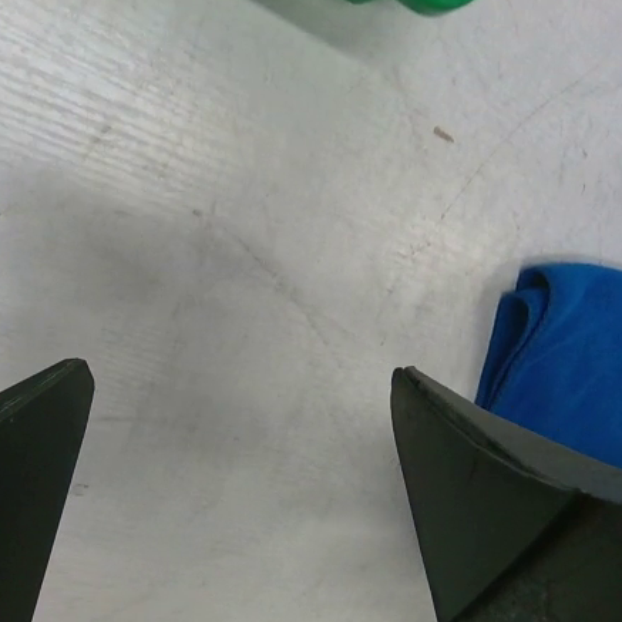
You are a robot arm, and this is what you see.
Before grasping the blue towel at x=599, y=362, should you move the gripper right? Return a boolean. true
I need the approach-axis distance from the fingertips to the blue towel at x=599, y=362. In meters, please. 0.102 meters
